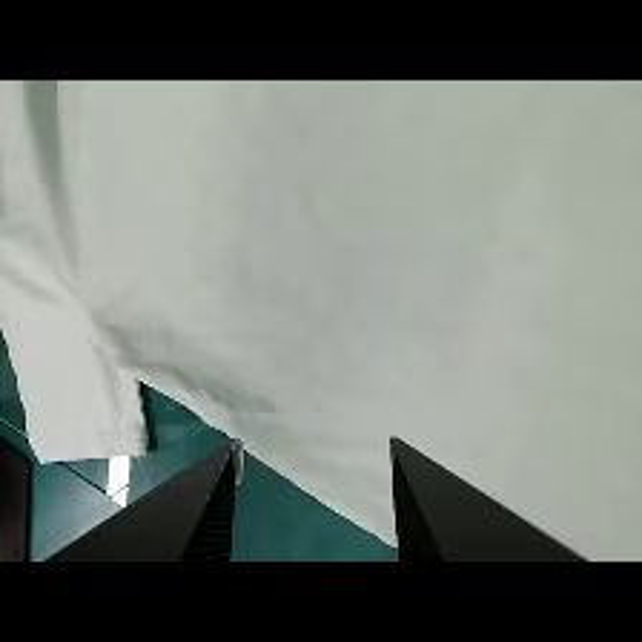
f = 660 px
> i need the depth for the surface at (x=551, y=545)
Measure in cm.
10.8 centimetres
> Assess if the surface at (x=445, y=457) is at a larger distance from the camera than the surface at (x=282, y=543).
nope
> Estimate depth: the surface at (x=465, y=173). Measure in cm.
30.5 centimetres
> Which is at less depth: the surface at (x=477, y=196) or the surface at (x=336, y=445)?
the surface at (x=477, y=196)
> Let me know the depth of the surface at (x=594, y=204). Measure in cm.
27.5 centimetres
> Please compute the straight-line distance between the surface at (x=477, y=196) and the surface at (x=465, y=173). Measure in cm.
1.2 centimetres
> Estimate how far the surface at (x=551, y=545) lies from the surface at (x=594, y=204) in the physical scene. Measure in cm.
21.0 centimetres
